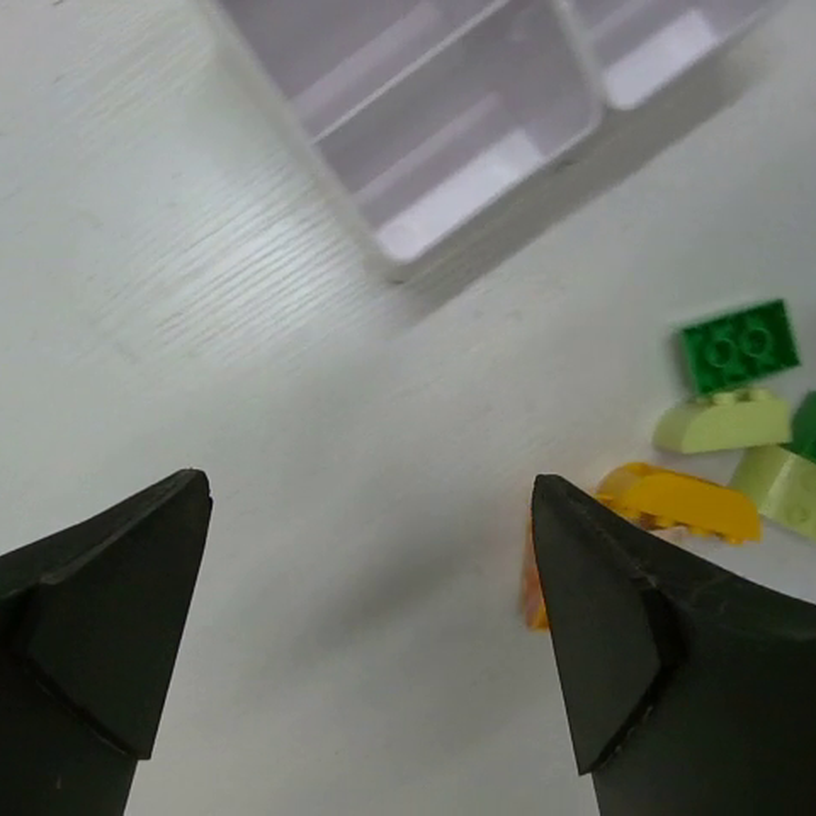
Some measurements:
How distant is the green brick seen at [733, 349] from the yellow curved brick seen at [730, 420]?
about 3.2cm
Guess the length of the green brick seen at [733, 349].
about 4.8cm
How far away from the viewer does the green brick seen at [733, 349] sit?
about 29.0cm
